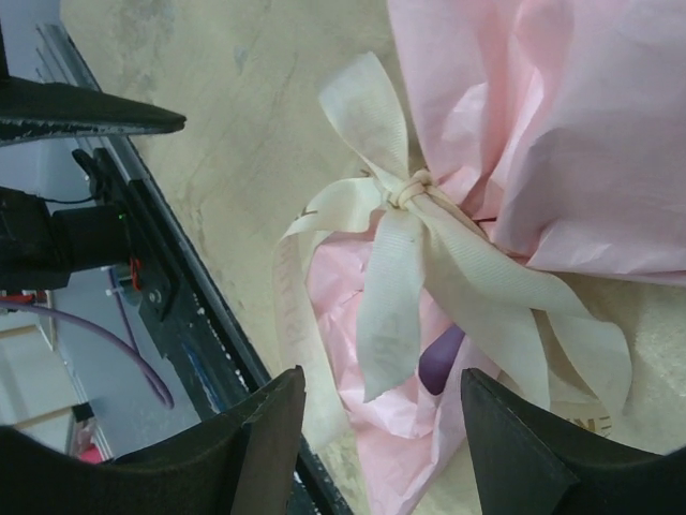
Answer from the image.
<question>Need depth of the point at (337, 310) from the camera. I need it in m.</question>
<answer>0.244 m.</answer>
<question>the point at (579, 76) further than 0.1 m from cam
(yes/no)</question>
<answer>No.</answer>
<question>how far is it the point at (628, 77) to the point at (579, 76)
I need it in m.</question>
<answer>0.008 m.</answer>
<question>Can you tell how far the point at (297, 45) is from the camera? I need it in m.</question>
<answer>0.279 m.</answer>
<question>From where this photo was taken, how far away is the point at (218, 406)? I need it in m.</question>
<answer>0.454 m.</answer>
